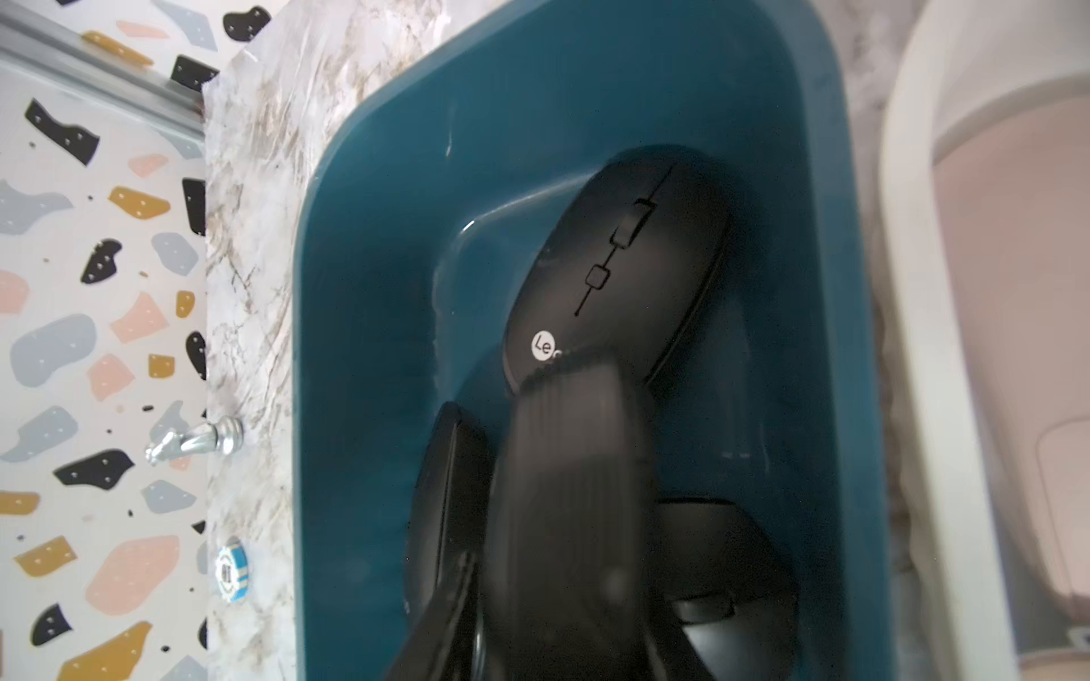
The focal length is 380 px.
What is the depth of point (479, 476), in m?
0.135
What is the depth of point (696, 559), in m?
0.107
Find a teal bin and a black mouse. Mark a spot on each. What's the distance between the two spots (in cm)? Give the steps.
Teal bin: pixel (456, 166), depth ~ 13.9 cm
Black mouse: pixel (619, 277), depth ~ 11.7 cm
Gap in the image plane ~ 6.9 cm
Depth gap = 13.9 - 11.7 = 2.2 cm
Distance = sqrt(gap in the image plane**2 + depth gap**2) = sqrt(6.9**2 + 2.2**2) = 7.2 cm
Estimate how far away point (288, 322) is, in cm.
27.2
